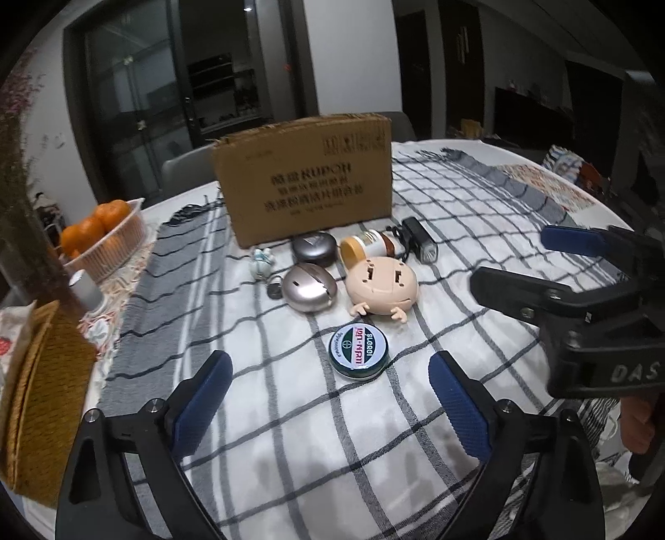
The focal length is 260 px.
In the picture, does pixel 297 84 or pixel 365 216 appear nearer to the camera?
pixel 365 216

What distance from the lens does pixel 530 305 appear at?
0.237 ft

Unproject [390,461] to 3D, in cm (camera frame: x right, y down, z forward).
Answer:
(4.2, 12.3, 14.0)

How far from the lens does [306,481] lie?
13.5 centimetres

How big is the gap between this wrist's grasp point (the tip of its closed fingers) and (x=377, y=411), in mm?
81

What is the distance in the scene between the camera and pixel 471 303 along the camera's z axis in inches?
9.19

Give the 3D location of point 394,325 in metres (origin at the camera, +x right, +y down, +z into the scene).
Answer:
(0.059, 0.039, 0.227)

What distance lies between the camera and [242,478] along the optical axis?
0.448 feet

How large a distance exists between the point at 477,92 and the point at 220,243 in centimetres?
338.6

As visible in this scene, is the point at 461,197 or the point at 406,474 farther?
the point at 461,197

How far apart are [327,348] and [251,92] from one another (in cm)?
377.3

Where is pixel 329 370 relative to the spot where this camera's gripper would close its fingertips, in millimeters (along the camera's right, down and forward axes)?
(0, 38, 71)

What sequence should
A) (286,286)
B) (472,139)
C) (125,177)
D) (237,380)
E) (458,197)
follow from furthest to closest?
(472,139)
(125,177)
(458,197)
(286,286)
(237,380)

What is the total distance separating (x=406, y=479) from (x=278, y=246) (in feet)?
1.012

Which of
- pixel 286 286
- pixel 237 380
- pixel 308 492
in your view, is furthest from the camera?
pixel 286 286

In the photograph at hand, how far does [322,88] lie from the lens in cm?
119.7

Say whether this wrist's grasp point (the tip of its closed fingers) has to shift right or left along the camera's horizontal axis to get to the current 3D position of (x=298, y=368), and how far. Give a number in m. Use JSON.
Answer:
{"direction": "left", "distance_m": 0.026}

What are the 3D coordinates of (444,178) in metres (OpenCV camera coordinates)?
(0.251, -0.225, 0.484)

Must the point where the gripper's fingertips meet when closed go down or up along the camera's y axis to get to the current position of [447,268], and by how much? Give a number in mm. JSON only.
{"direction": "up", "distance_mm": 51}

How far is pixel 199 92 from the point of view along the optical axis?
2.393m

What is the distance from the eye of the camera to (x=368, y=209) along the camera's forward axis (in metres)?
0.355

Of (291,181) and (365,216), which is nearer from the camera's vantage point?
(291,181)

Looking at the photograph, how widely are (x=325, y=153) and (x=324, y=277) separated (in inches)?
6.21

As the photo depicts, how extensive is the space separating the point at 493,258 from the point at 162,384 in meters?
0.405

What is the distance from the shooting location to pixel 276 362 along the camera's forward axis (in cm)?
21.2

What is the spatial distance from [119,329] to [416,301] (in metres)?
0.363

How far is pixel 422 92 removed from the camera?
2332 mm
